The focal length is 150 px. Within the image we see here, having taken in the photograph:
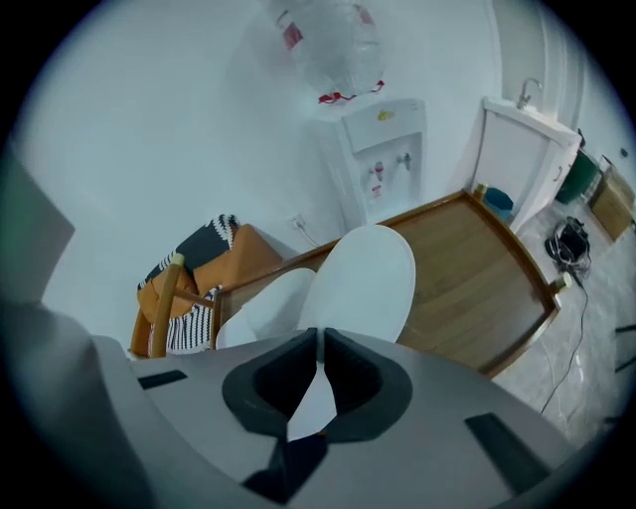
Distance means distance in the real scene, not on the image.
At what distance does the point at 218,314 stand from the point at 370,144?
1.921ft

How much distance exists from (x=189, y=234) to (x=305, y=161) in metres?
0.817

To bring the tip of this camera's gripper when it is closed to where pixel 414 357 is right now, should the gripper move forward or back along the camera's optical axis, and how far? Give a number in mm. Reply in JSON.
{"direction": "back", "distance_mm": 45}

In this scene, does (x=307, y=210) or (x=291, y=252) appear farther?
(x=291, y=252)

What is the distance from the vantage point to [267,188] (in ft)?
2.209

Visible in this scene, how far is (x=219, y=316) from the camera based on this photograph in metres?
0.311

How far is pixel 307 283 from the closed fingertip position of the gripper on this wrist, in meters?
0.154

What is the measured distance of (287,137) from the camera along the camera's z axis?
514mm

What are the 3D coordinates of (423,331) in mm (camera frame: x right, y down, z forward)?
(146, 107, 176)

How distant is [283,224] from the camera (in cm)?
86.4

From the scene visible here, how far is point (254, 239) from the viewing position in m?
0.815

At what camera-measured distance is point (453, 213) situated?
0.775ft

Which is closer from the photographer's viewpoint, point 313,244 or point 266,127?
point 266,127

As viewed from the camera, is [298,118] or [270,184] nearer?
[298,118]

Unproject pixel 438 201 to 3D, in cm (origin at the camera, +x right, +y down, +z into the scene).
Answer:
(24.1, -11.2, 25.0)

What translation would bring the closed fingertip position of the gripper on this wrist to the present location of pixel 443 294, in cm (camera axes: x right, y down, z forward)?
(19.4, 0.6, 8.1)

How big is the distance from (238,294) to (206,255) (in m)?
0.680

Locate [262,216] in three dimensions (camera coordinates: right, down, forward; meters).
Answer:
(-0.323, -0.223, 0.794)

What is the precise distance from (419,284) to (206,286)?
104.6 cm

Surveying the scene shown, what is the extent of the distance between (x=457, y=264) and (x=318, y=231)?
0.815 m

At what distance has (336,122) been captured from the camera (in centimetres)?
28.5

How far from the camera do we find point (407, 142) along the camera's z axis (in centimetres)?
35.3

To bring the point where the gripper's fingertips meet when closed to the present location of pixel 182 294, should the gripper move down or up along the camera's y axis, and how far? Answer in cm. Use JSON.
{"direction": "down", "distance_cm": 3.2}

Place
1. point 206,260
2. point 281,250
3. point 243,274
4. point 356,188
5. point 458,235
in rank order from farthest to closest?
1. point 281,250
2. point 206,260
3. point 243,274
4. point 356,188
5. point 458,235

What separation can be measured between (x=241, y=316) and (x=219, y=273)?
64.8 centimetres

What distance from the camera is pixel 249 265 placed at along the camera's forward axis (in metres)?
0.689

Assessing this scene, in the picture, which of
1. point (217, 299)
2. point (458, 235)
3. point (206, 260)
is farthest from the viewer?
point (206, 260)
